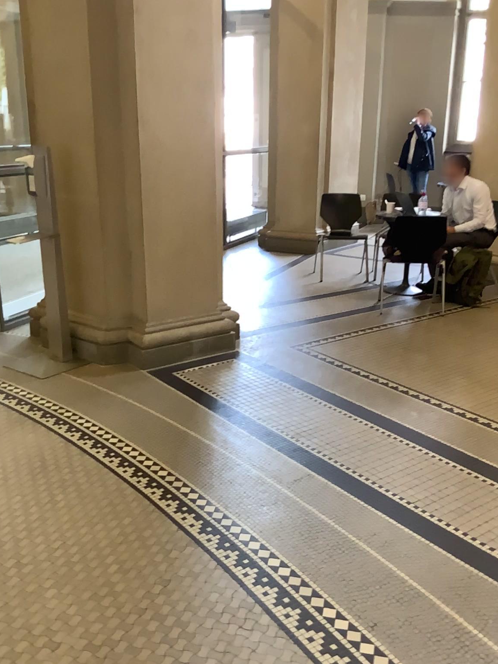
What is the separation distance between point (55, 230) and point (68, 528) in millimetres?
2275

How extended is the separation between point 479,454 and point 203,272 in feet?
7.10

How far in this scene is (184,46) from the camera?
13.4 ft

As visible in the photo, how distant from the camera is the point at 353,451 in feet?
10.9

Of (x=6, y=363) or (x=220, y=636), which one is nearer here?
(x=220, y=636)

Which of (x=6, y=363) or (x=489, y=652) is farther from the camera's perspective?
(x=6, y=363)

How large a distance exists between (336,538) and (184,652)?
0.80m

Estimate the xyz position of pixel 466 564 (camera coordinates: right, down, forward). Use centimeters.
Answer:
(78, 84, 246)

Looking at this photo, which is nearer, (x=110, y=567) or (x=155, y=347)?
(x=110, y=567)

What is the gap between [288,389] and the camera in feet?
13.4

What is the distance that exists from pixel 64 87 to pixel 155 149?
641 millimetres

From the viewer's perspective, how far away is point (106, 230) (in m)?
4.41

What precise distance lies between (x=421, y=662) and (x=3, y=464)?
6.69 feet

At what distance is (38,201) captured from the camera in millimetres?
4237

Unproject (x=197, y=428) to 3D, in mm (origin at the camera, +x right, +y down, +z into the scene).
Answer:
(-266, 499, 3560)

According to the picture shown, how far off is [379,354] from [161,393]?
5.12 feet

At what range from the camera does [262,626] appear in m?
2.15

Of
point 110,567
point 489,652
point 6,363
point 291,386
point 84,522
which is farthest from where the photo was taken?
point 6,363

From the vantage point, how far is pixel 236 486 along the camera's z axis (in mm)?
2990

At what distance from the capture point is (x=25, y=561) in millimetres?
2460

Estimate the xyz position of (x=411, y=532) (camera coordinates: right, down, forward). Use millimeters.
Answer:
(633, 780, 2660)

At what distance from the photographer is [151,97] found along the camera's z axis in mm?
4142

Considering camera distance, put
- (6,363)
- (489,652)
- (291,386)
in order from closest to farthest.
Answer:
1. (489,652)
2. (291,386)
3. (6,363)
